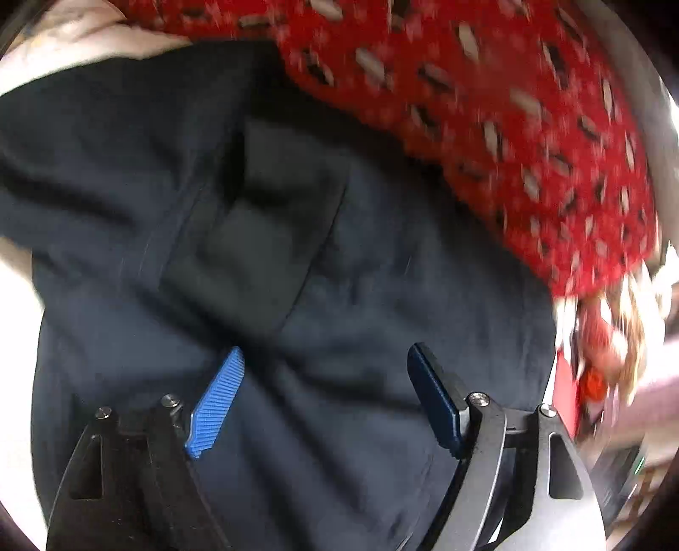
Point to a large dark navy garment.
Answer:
[382, 297]

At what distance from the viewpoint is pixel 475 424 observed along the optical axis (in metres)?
0.07

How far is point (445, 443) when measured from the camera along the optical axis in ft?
0.22

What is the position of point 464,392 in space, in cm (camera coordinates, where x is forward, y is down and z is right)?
(7.9, 4.0, 4.8)

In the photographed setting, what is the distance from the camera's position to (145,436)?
0.05 metres

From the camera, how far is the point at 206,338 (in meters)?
0.12

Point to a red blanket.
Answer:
[488, 106]

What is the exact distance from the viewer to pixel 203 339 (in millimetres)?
114

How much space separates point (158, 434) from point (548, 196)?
1.205 ft

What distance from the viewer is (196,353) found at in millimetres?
106

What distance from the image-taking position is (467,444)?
60 mm

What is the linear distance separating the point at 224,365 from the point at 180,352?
0.02m

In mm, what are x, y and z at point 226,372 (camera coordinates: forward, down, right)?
(99, 38, -44)

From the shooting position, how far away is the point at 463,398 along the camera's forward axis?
76 mm

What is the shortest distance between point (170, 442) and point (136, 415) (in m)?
0.02

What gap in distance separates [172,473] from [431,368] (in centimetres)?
9.6
